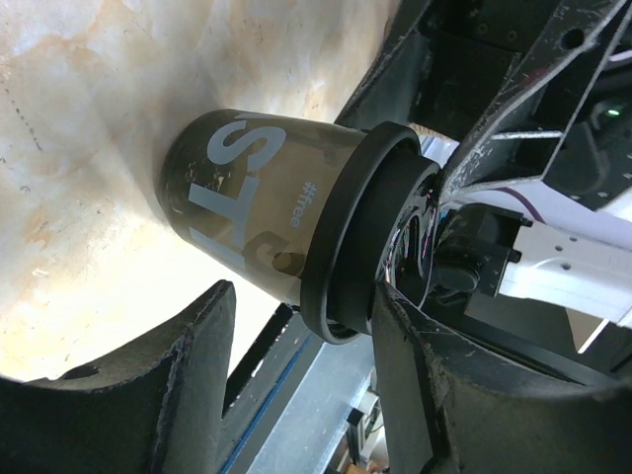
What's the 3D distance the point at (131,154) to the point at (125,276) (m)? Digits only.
0.057
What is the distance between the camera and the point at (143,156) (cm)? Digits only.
17.3
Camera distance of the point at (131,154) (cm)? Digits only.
16.7
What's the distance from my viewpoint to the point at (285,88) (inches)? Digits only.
9.7
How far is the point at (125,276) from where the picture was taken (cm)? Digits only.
18.9
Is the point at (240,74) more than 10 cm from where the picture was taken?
yep
